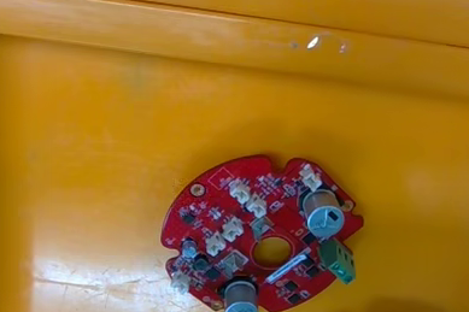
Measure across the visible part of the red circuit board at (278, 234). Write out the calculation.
Actual span ≈ 8.7 cm
Opposite edges: (163, 229), (346, 237)
Apparent span = √((346 − 163)² + (237 − 229)²) = 183 px
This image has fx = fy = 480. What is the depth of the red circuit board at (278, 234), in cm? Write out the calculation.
Distance from the camera = focal length × actual span ÷ apparent span = 480 × 8.7 ÷ 183 = 22.8 cm
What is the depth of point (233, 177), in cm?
20.8
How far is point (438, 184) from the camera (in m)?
0.223
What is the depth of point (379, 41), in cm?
14.0
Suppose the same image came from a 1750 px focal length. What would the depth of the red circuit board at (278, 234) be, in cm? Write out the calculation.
Distance from the camera = focal length × actual span ÷ apparent span = 1750 × 8.7 ÷ 183 = 83.2 cm
